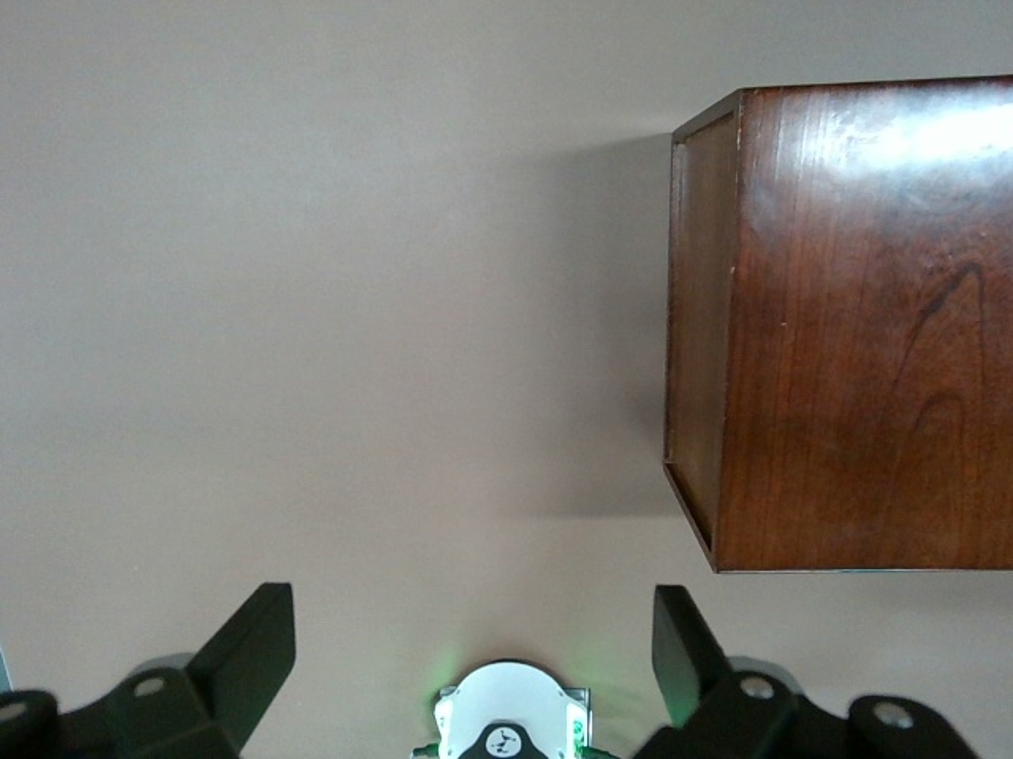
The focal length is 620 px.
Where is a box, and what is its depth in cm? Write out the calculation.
Pixel: (855, 317)
Edges: (838, 86), (838, 568)
Span in the image = 568 - 86 = 482 px
Real span ≈ 34.0 cm
Depth = focal length · real span / span in the image = 620 · 34.0 / 482 = 43.7 cm
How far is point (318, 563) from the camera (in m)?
0.730
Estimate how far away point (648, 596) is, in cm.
71.9
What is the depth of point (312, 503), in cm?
71.0
